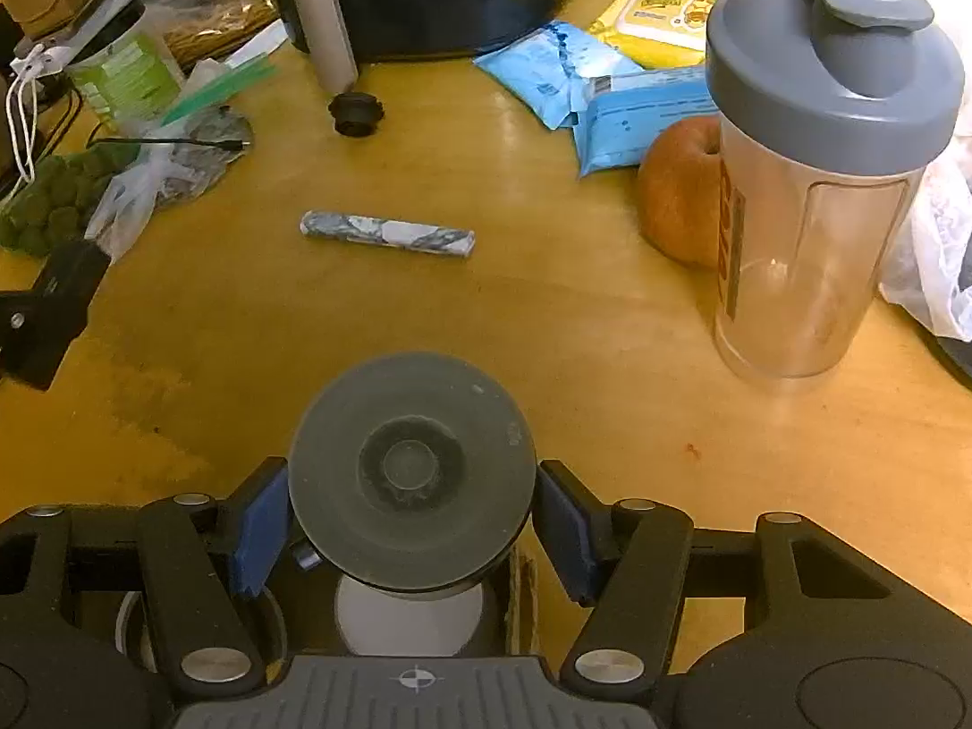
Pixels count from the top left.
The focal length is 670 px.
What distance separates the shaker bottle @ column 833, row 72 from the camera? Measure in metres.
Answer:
~0.150 metres.
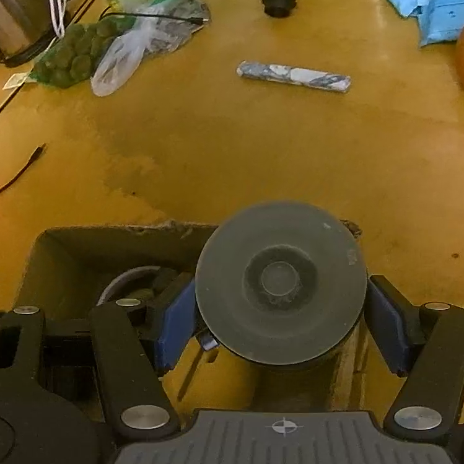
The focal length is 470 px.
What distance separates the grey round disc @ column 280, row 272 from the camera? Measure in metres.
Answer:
~0.130 metres.
